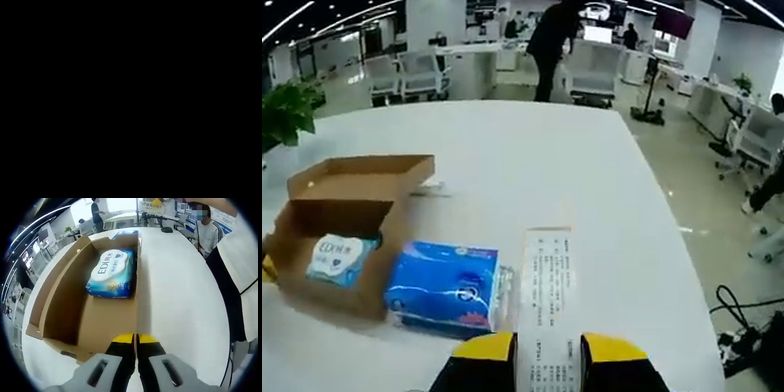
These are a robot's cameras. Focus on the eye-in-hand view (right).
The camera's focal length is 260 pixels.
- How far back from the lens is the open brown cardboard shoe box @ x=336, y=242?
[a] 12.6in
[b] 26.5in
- [a]
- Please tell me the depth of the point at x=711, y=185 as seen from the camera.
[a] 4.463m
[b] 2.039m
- [b]
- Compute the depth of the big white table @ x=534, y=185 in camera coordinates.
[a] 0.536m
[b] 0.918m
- [a]
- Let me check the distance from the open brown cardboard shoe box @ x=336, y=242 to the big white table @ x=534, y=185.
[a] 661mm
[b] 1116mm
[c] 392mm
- [c]
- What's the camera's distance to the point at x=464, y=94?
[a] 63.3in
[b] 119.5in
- [b]
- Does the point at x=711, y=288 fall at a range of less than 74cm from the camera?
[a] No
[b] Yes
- [a]
